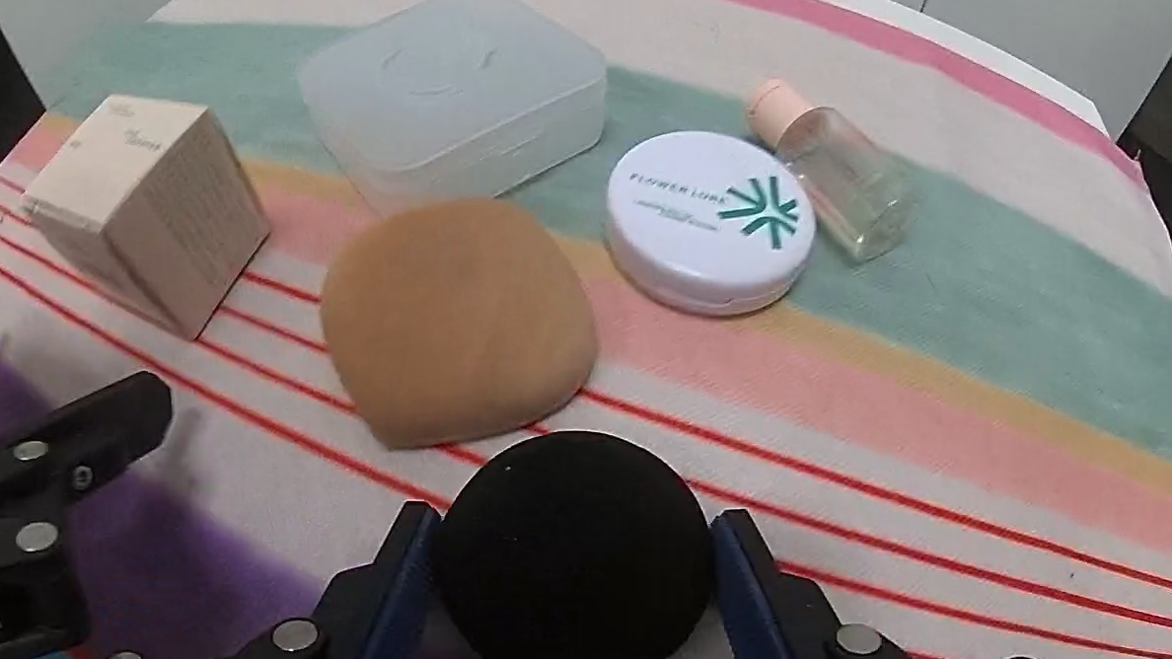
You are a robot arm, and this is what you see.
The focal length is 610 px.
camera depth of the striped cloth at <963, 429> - 0.136m
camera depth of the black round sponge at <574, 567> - 0.110m
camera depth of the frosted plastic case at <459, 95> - 0.158m
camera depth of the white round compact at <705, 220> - 0.148m
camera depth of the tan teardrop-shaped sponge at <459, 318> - 0.137m
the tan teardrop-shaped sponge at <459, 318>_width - 0.061m
